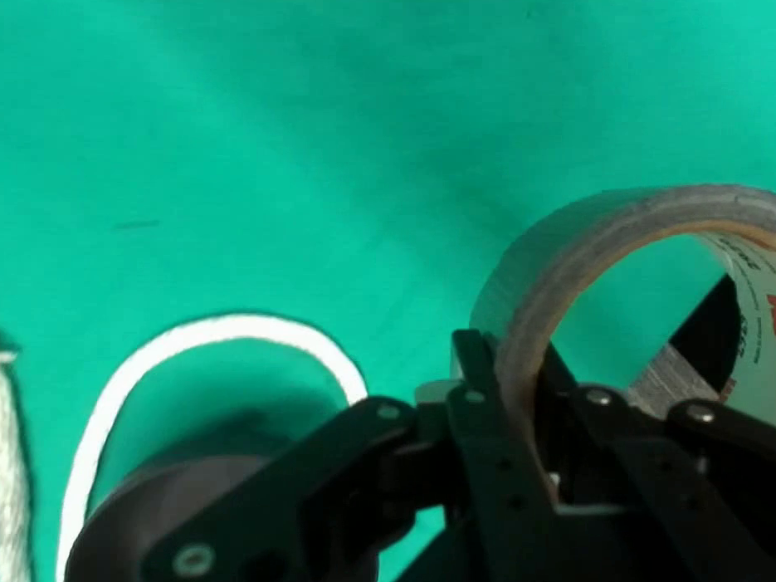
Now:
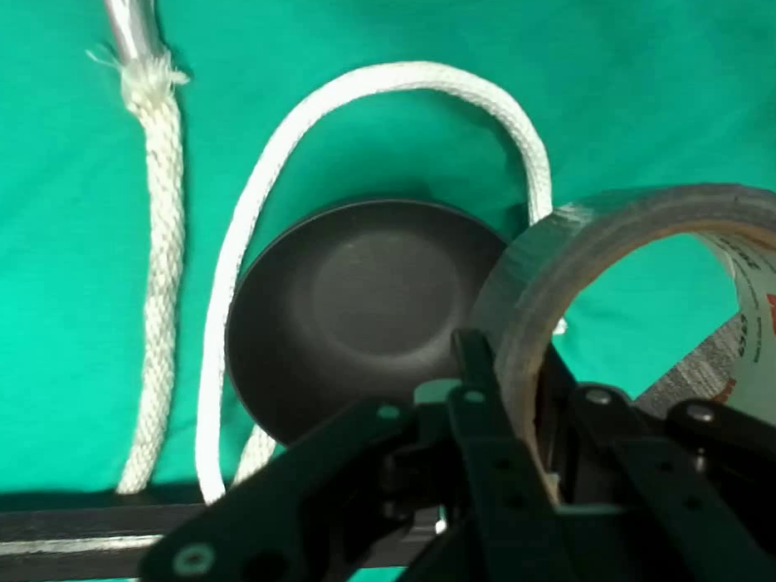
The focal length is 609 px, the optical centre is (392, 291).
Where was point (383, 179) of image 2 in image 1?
[218, 409]
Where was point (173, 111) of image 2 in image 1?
[3, 385]
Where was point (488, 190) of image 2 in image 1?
[318, 404]
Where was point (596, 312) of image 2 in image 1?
hidden
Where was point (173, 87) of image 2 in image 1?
[1, 365]
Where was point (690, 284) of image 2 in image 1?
hidden
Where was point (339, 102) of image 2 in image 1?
[164, 356]
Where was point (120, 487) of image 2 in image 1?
out of view
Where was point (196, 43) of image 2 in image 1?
[21, 322]
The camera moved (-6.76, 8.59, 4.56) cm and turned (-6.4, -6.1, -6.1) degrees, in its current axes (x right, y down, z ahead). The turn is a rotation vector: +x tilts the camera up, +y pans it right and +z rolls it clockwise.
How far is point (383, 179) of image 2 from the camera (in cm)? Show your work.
Match in image 1: (218, 409)
Lens distortion: small
Without the rotation = (218, 409) rotated by (6.4, 6.1, 6.1) degrees = (281, 323)
Parallax in y = 323 - 179 = 144 px
Pixels from centre = 323 - 291 = 32 px
Depth = (focal length * move down - pixels from centre * move ahead) / parallax = (609 * 8.59 - 32 * 4.56) / 144 = (5231.31 - 145.92) / 144 = 5085.39 / 144 = 35.3 cm
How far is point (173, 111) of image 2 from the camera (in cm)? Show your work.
Match in image 1: (3, 385)
Lens distortion: small
Without the rotation = (3, 385) rotated by (6.4, 6.1, 6.1) degrees = (87, 277)
Parallax in y = 277 - 111 = 166 px
Pixels from centre = 277 - 291 = -14 px
Depth = (focal length * move down - pixels from centre * move ahead) / parallax = (609 * 8.59 - (-14) * 4.56) / 166 = (5231.31 - (-63.84)) / 166 = 5295.15 / 166 = 31.9 cm
